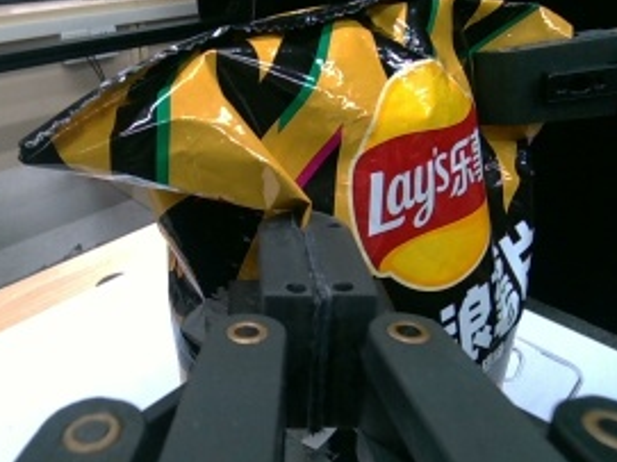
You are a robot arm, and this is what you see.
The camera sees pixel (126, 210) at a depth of 1.782 m.
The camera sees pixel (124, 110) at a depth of 0.094 m.
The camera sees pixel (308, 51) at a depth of 0.109 m.
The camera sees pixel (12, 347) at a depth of 0.413 m.
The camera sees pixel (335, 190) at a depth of 0.110 m.
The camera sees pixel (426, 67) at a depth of 0.126 m.
